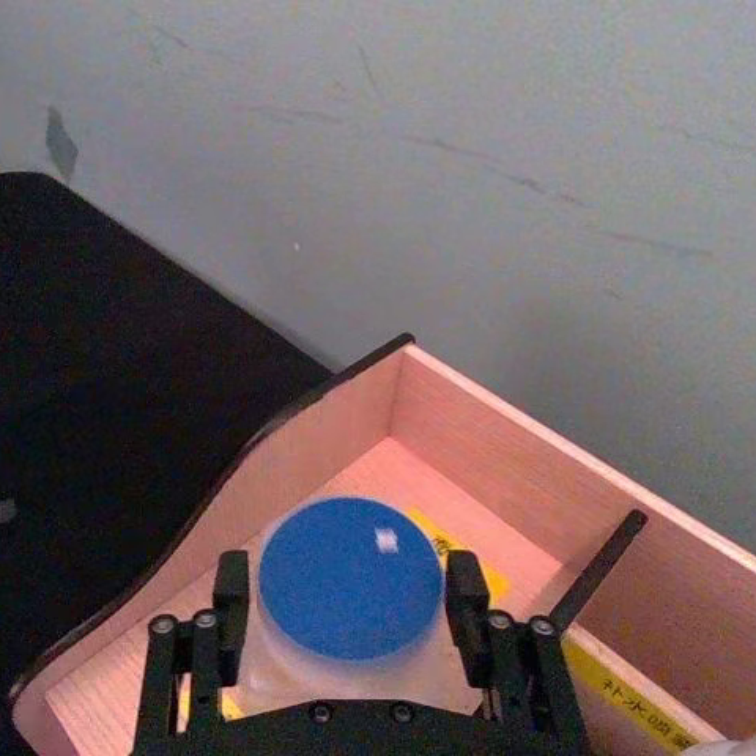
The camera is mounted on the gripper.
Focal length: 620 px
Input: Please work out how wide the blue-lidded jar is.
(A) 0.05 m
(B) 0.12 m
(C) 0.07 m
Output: (A) 0.05 m
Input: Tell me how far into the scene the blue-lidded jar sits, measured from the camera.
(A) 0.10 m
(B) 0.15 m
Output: (B) 0.15 m
